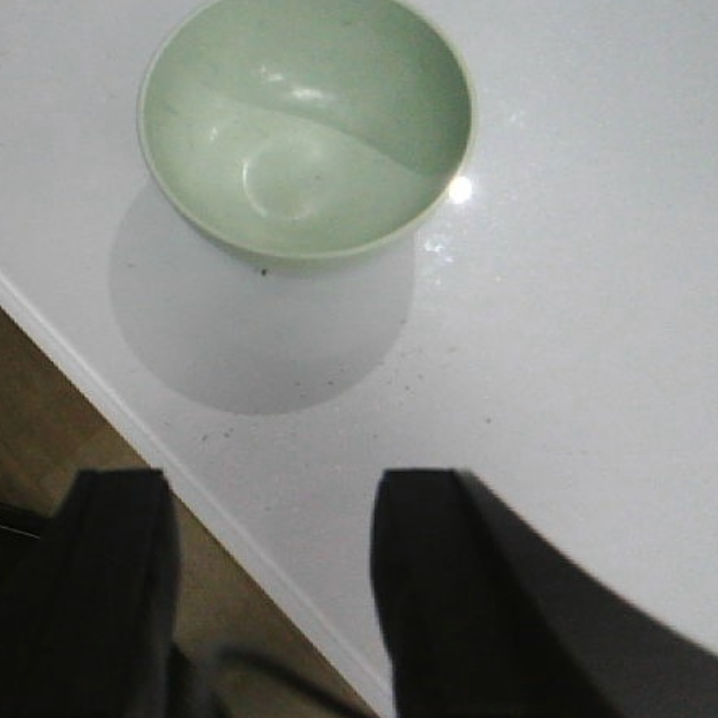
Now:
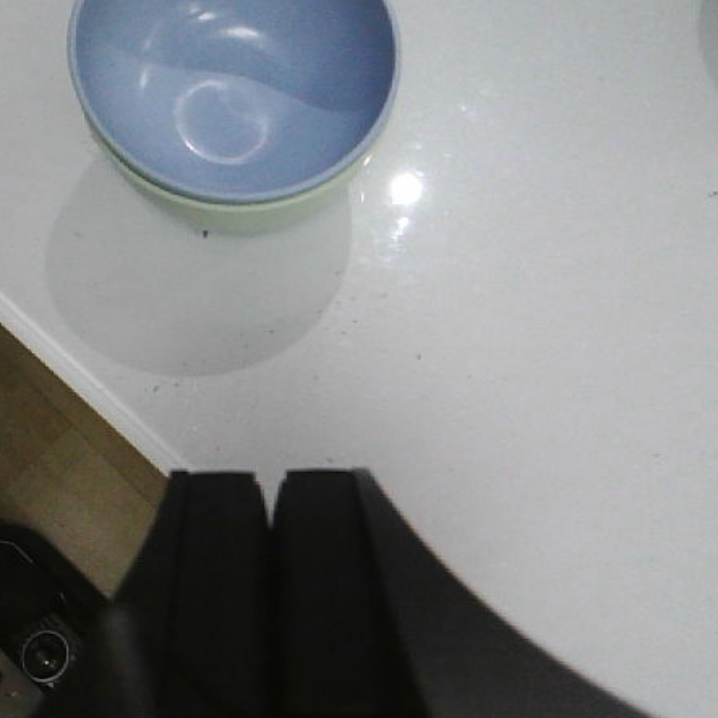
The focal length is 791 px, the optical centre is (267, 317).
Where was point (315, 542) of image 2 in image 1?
on the gripper
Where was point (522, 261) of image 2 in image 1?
[604, 321]
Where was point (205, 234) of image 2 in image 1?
[263, 272]
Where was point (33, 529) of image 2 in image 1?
hidden
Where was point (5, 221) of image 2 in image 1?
[56, 248]
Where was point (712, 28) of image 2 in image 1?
out of view
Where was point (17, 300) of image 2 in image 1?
[64, 334]
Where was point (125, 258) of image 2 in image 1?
[178, 294]
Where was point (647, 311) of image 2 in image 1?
out of view
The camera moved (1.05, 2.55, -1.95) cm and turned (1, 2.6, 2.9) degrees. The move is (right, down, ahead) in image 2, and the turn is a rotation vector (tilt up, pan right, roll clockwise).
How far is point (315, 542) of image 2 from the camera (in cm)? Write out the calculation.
Match in image 1: it moves with the camera, so can't triangulate
Depth: about 9.5 cm
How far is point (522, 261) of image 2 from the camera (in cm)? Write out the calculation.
Match in image 1: (604, 321)
Lens distortion: small
Without the rotation = (604, 321) rotated by (-1, -2.6, -2.9) degrees = (563, 319)
Parallax in y = 319 - 261 = 58 px
Pixels from centre = 319 - 317 = 2 px
Depth = (focal length * move down - pixels from centre * move ahead) / parallax = (791 * 2.55 - 2 * (-1.95)) / 58 = (2017.05 - (-3.9)) / 58 = 2020.95 / 58 = 34.8 cm
